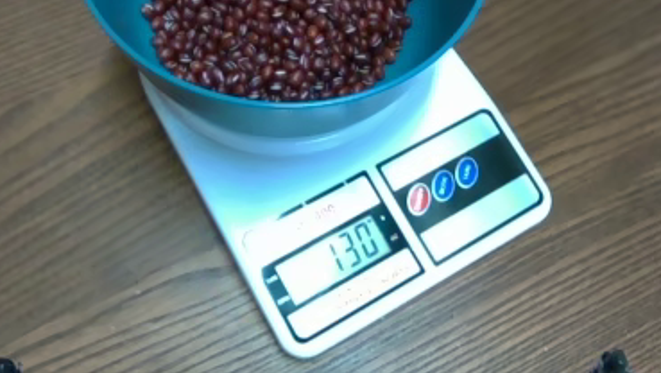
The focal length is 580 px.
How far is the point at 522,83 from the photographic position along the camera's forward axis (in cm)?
33.1

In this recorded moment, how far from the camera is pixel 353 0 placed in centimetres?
27.5

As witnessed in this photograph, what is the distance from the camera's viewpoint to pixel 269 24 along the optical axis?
10.42 inches

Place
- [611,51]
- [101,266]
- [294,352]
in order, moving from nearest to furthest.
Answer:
[294,352] → [101,266] → [611,51]

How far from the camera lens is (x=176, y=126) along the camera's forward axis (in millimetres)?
278

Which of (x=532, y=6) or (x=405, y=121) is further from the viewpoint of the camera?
(x=532, y=6)

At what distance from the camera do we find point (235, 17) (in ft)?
0.87

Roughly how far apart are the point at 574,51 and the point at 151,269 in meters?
0.26

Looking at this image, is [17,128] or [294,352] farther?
[17,128]

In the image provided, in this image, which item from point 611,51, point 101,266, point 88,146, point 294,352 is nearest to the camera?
point 294,352

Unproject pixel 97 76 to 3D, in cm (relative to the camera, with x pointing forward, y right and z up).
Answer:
(31.0, -12.6, 6.0)

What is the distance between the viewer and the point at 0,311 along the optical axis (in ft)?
0.86

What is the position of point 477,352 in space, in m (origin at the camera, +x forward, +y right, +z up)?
(0.275, 0.069, -0.078)

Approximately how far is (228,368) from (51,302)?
0.09m

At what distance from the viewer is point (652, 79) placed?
1.114 ft

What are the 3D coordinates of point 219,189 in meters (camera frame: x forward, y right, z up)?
(0.270, -0.052, -0.001)

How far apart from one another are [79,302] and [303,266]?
10.6cm

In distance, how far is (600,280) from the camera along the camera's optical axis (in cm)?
29.3

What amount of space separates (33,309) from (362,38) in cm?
19.8

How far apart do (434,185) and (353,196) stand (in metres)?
0.04

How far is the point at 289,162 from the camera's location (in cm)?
27.6

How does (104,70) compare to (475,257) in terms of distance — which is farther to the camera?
(104,70)

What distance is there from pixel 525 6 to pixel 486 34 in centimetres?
3.4
